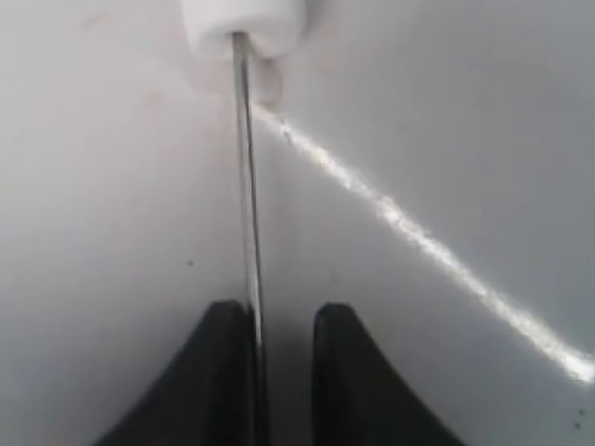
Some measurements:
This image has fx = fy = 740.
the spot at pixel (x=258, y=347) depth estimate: 11 centimetres
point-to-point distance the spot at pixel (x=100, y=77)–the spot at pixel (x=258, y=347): 5 centimetres
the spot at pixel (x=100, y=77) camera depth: 12 centimetres
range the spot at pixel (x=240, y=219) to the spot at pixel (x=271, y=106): 2 centimetres
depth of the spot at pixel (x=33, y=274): 12 centimetres
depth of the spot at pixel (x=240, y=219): 12 centimetres
